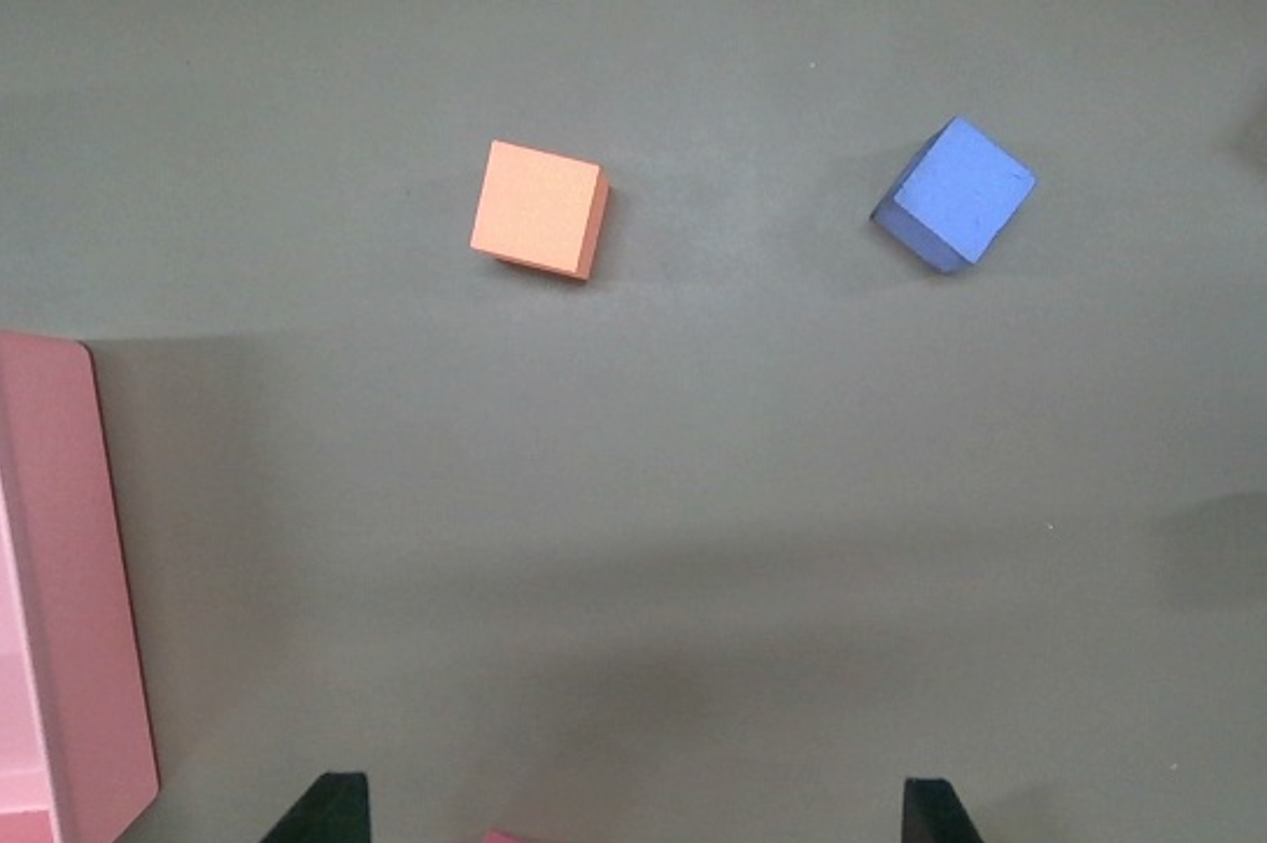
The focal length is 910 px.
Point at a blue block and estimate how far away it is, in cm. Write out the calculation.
Location: (960, 189)
Edges: (914, 250), (995, 144)
Apparent span = √((995 − 914)² + (250 − 144)²) = 133 px
Real span ≈ 7.1 cm
Distance = focal length × real span ÷ apparent span = 910 × 7.1 ÷ 133 = 48.6 cm
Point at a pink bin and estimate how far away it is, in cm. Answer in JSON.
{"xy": [50, 762], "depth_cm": 47.8}
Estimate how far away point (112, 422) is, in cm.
56.3
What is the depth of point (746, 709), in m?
0.587
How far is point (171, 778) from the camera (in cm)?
58.7
